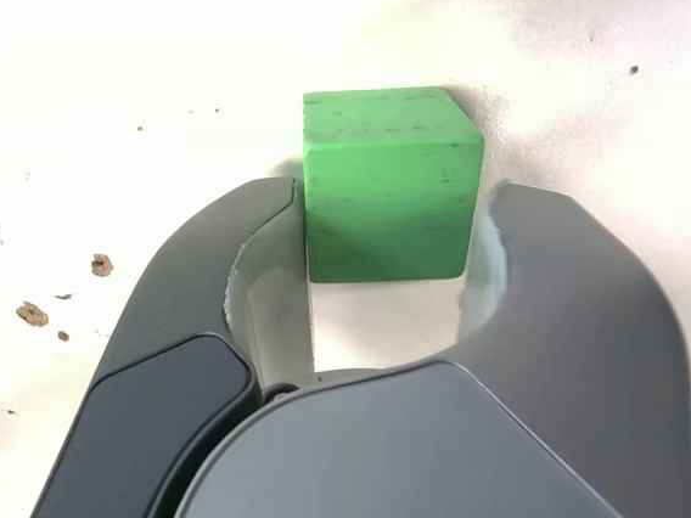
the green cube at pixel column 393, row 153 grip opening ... 38 mm.
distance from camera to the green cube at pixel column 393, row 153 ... 102 mm.
